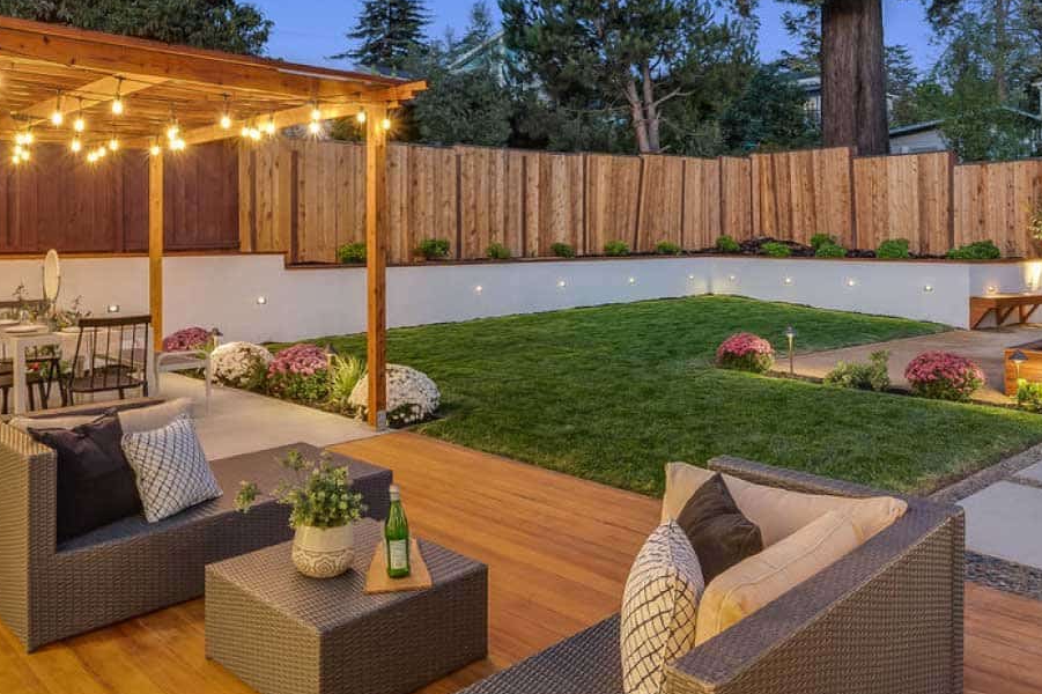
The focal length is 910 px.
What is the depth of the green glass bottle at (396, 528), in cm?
272.1
